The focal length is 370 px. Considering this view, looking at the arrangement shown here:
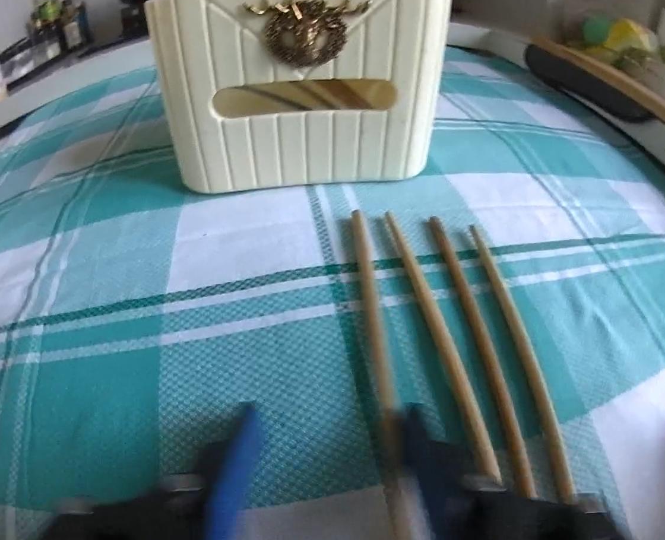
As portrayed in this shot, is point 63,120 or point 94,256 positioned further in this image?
point 63,120

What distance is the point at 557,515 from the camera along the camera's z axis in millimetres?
58

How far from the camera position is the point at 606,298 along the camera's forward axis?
165 millimetres

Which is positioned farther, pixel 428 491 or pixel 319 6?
pixel 319 6

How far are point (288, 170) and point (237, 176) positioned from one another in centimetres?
3.0

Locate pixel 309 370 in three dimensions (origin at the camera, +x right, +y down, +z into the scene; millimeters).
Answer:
(-9, 38, 135)

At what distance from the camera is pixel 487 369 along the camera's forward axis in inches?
5.27

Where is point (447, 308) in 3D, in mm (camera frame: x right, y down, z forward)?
(51, 16, 157)

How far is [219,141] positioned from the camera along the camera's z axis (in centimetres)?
19.2

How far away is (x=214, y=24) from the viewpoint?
14.3 centimetres

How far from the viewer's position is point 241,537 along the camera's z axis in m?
0.090

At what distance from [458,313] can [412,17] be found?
0.149 meters

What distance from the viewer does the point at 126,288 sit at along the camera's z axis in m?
0.164

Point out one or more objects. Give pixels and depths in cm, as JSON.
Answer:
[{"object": "holder", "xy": [298, 87], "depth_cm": 17.7}, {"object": "table", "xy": [93, 343], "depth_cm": 14.1}, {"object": "gold stag emblem", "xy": [302, 28], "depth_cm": 15.0}]

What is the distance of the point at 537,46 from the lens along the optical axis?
0.475m

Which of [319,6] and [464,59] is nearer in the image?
[319,6]

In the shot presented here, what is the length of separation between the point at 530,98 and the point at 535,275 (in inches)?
14.77

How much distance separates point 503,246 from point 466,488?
0.151m
